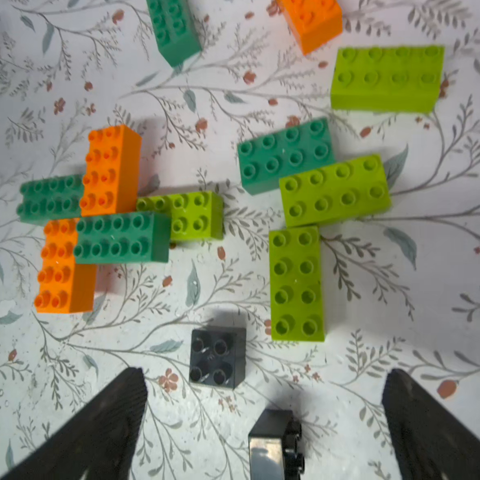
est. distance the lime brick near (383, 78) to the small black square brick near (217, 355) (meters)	0.19
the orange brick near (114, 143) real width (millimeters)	37
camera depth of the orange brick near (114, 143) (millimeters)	205
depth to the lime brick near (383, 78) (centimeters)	17
